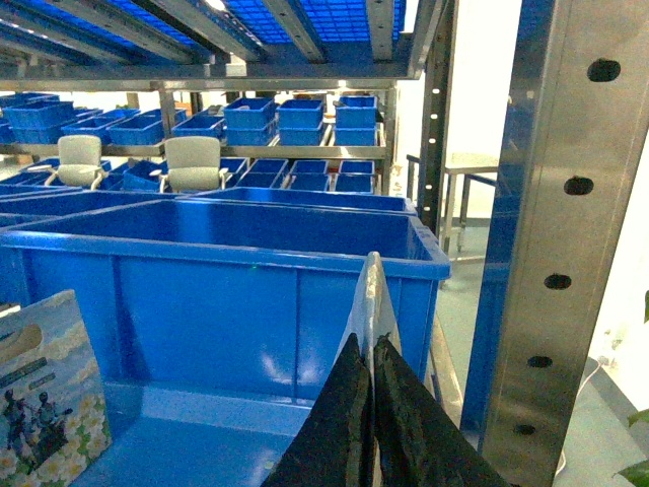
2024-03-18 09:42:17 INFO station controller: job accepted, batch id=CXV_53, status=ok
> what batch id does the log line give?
CXV_53
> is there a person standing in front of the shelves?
no, there's nobody in view there.
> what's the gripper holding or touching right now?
looks like nothing clearly held
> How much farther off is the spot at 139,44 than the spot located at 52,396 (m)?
0.467 m
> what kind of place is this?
it looks like a storage or work area with metal racks full of blue bins.
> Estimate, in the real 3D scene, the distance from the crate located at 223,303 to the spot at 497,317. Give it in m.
0.269 m
